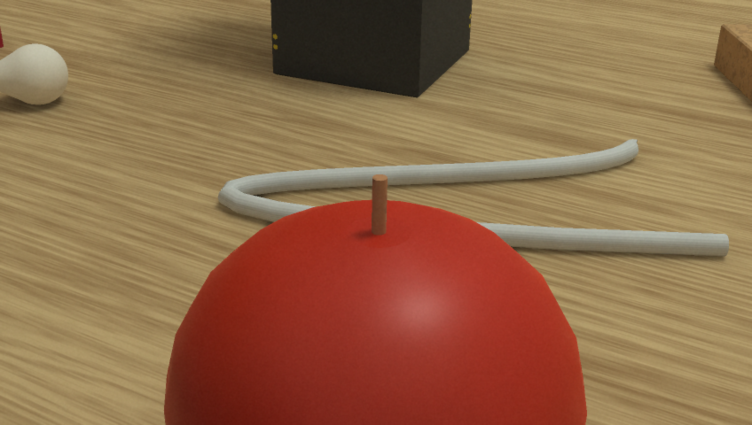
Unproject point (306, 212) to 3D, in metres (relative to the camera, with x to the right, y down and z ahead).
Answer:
(-0.013, 0.000, 0.176)

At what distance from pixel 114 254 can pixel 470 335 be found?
6.82 inches

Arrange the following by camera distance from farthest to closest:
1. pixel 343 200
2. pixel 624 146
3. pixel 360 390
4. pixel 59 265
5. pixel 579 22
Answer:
pixel 579 22 > pixel 624 146 > pixel 343 200 > pixel 59 265 > pixel 360 390

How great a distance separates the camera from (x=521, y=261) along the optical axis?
6.74 inches

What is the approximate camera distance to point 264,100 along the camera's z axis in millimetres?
410

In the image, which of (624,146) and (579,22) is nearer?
(624,146)

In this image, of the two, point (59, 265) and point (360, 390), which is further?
point (59, 265)

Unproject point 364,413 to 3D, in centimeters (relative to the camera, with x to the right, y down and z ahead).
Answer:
(-0.2, 3.0, 14.2)

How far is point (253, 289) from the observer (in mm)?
157

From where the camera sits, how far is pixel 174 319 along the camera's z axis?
10.39 inches

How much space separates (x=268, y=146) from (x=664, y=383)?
18.2 cm

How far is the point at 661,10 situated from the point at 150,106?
30.0cm

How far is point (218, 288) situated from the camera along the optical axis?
6.48 inches

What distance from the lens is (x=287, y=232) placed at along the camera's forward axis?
6.58 inches

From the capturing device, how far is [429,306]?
150 mm

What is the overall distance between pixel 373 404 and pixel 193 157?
0.231 metres

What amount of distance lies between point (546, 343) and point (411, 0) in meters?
0.262

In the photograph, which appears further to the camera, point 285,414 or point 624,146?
point 624,146

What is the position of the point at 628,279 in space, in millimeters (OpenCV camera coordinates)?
(75, 20, 286)

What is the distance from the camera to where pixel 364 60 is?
1.366 feet

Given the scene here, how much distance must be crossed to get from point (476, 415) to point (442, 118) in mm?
260

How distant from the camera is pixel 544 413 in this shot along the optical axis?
15.3cm

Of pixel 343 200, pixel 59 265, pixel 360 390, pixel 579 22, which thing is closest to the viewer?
pixel 360 390
